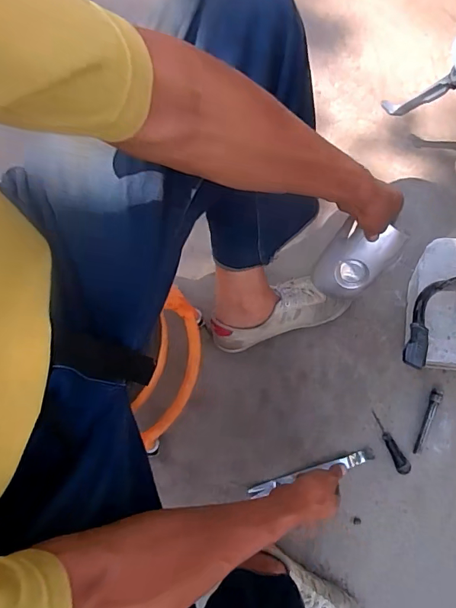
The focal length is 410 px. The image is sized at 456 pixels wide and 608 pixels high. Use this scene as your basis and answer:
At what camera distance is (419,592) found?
60.9 centimetres

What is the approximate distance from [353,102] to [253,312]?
0.55 metres

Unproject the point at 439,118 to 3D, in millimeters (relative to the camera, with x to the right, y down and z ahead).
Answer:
(478, -405, 866)

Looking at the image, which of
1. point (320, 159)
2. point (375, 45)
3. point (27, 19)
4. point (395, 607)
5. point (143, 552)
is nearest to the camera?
point (27, 19)

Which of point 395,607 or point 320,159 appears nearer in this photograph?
point 320,159

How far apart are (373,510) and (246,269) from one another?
0.47m

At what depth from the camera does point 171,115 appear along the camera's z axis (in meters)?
0.34

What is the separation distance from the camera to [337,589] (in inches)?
24.52

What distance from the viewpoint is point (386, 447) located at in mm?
682

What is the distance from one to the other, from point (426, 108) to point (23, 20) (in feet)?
2.85

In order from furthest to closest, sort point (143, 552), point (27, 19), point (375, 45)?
1. point (375, 45)
2. point (143, 552)
3. point (27, 19)

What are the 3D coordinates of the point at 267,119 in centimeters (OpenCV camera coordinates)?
(4.2, -15.7, 37.9)

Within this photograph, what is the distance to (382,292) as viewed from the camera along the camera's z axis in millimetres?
766

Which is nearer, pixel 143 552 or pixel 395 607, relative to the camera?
pixel 143 552

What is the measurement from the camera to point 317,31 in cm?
98.1

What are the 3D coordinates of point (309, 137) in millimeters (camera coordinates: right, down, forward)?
(87, -158, 410)

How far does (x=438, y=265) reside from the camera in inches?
26.50

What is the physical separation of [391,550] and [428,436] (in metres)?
0.21

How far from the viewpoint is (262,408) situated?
2.495 feet

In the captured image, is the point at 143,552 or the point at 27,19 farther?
the point at 143,552

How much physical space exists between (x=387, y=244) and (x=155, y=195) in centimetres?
35.2

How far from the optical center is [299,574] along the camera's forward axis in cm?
62.0

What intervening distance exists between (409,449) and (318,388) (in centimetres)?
20.1
